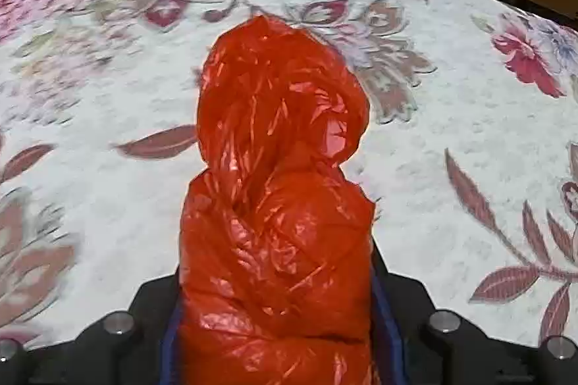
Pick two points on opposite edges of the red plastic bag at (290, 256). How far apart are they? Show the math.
Physical span ≈ 4.5 cm
Edges: (180, 255), (370, 257)
Apparent span = √((370 − 180)² + (257 − 255)²) = 190 px
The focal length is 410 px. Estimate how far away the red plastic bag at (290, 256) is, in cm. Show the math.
Depth = focal length × physical span ÷ apparent span = 410 × 4.5 ÷ 190 = 9.7 cm
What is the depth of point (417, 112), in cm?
19.3
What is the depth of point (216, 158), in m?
0.10
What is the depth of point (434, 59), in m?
0.22
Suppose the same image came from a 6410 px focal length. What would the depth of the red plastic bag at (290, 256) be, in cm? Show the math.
Depth = focal length × physical span ÷ apparent span = 6410 × 4.5 ÷ 190 = 151.8 cm
